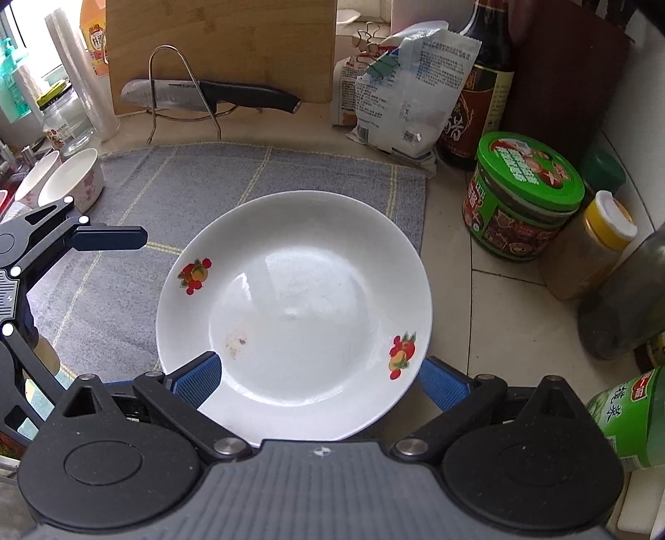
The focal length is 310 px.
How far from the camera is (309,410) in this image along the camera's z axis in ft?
0.535

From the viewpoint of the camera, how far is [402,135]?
0.916 feet

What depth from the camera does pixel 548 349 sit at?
0.658 ft

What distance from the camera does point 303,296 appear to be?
205 millimetres

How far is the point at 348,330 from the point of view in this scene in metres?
0.189

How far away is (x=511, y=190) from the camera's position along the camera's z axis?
188mm

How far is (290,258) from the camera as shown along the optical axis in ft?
0.708

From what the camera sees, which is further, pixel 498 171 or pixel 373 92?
pixel 373 92

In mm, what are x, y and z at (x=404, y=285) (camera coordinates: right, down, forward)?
(48, 0, 177)

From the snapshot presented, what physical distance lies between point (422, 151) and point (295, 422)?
269 millimetres

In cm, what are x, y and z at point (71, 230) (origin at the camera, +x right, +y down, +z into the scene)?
(-16.1, -3.5, 14.9)

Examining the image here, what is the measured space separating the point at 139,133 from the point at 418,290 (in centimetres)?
50.0

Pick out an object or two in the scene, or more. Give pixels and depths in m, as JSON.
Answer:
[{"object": "knife rack", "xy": [183, 96], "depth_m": 0.311}, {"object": "grey checked cloth", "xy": [175, 183], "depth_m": 0.322}]

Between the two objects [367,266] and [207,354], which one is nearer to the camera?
[207,354]

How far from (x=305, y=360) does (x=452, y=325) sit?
0.116 metres

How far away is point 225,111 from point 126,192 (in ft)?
0.531

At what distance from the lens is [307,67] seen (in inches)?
10.66

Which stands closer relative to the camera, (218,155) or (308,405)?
(308,405)
